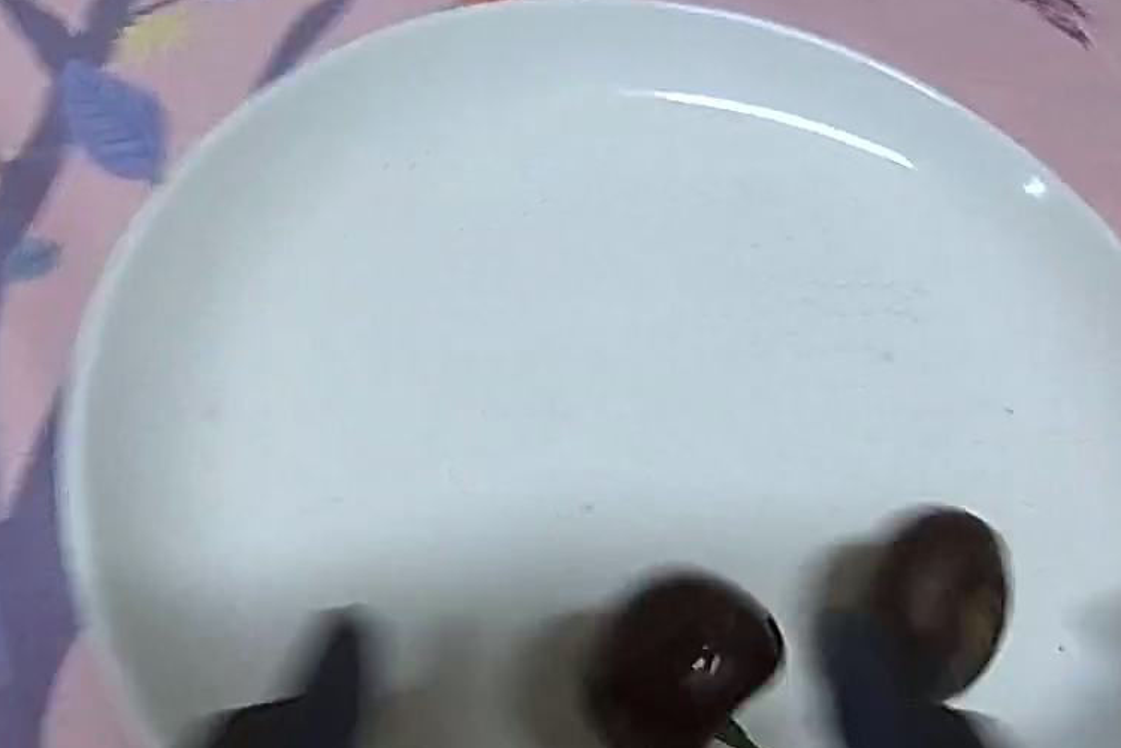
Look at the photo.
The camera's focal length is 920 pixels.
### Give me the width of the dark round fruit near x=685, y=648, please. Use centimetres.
Something like 3.2 cm.

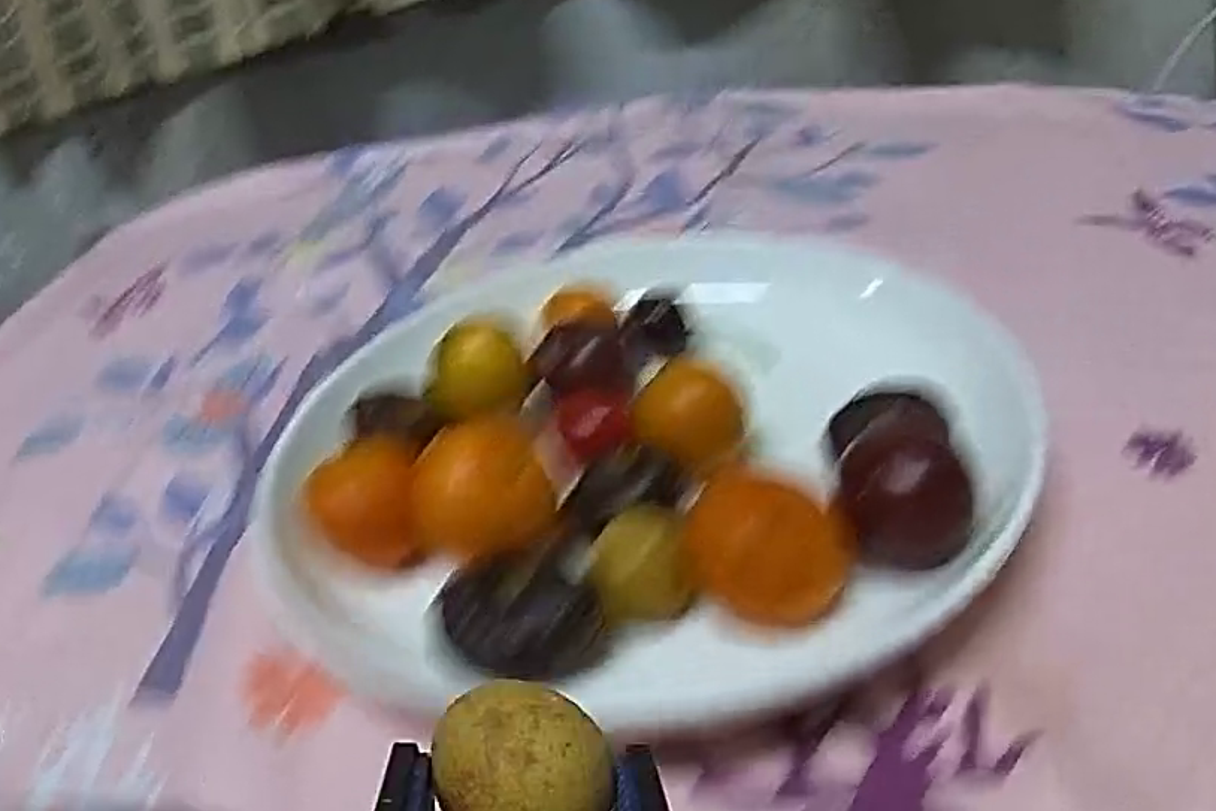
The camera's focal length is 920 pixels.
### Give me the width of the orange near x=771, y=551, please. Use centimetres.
Something like 4.5 cm.

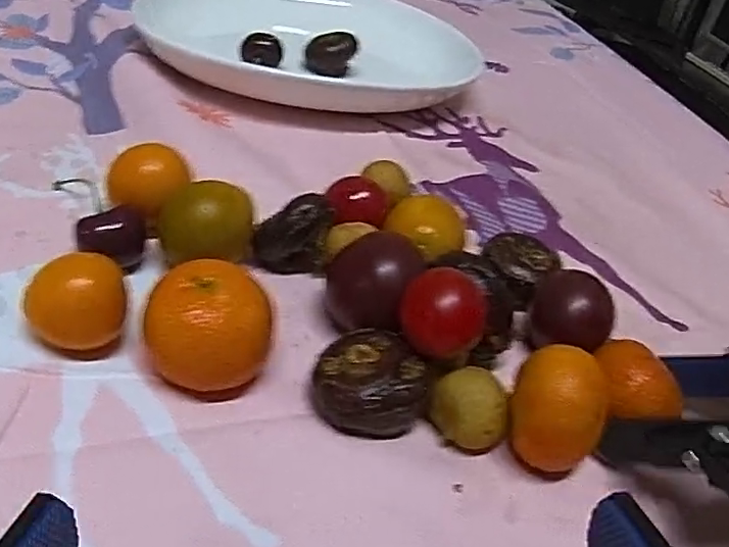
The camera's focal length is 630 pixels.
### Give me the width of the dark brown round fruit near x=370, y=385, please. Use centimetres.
Something like 3.9 cm.

